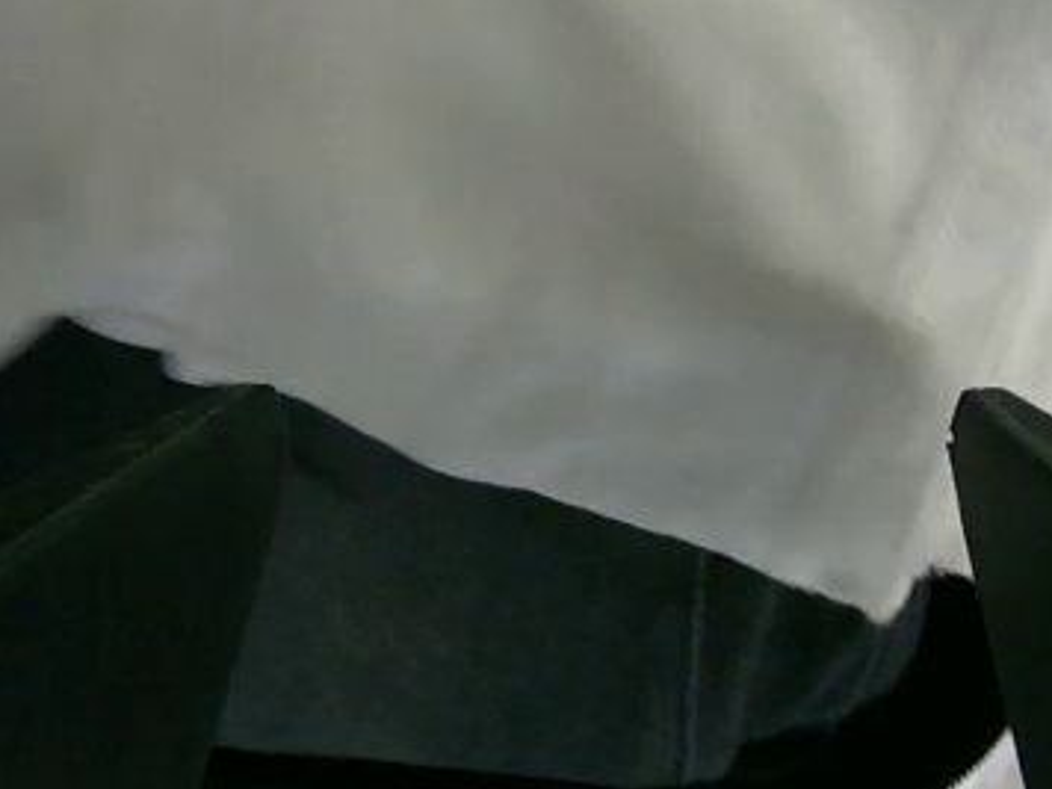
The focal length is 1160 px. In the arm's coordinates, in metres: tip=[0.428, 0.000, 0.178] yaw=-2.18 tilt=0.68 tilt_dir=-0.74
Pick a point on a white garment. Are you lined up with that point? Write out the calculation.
White garment: pixel (539, 7)
Spot straight below the gripper: (604, 353)
Error right in the image ≈ -0.008 m
Error up in the image ≈ 0.052 m
Image right, in the arm's axes = (cos(yaw), sin(yaw)) = (cos(-2.18), sin(-2.18)) = (-0.572, -0.820)
Image up, in the arm's axes = (-sin(yaw), cos(yaw)) = (0.820, -0.572)
Move = error right · image right + error up · image up = -0.008 · (-0.572, -0.820) + 0.052 · (0.820, -0.572) = (0.047, -0.023) m
Goal = tip + move = (0.428, 0.000) + (0.047, -0.023) = (0.475, -0.023) m
Distance to move = √(0.047² + (-0.023)²) = 0.052 m
Lined up (within 0.02 m)? 0.052 ≥ 0.02, so no
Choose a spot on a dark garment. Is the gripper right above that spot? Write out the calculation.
Dark garment: pixel (539, 624)
Spot straight below the gripper: (604, 353)
Error right in the image ≈ -0.012 m
Error up in the image ≈ -0.057 m
Image right, in the arm's axes = (cos(yaw), sin(yaw)) = (cos(-2.18), sin(-2.18)) = (-0.572, -0.820)
Image up, in the arm's axes = (-sin(yaw), cos(yaw)) = (0.820, -0.572)
Move = error right · image right + error up · image up = -0.012 · (-0.572, -0.820) + (-0.057) · (0.820, -0.572) = (-0.040, 0.042) m
Goal = tip + move = (0.428, 0.000) + (-0.040, 0.042) = (0.388, 0.042) m
Distance to move = √((-0.040)² + 0.042²) = 0.058 m
Lined up (within 0.02 m)? 0.058 ≥ 0.02, so no
